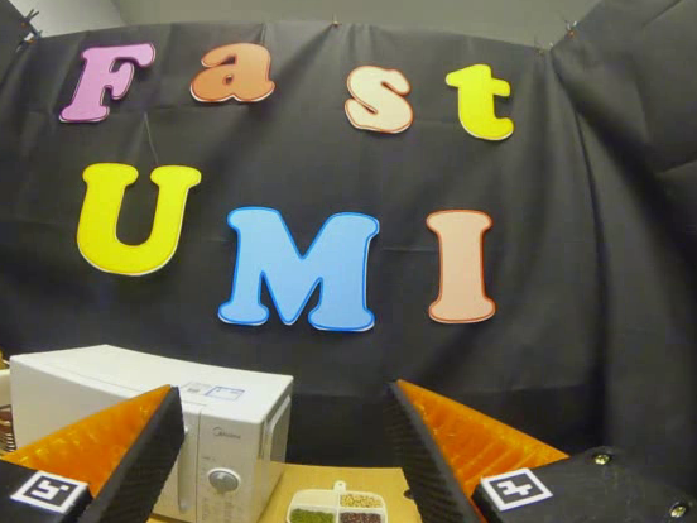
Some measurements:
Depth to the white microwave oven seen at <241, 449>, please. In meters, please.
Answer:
0.427m
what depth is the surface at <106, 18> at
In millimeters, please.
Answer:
1826mm
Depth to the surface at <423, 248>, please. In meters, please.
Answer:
0.910m
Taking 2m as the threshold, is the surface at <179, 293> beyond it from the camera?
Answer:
No
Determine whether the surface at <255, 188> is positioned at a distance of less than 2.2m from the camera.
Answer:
Yes
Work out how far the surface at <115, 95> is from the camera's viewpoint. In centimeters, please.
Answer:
92.2cm
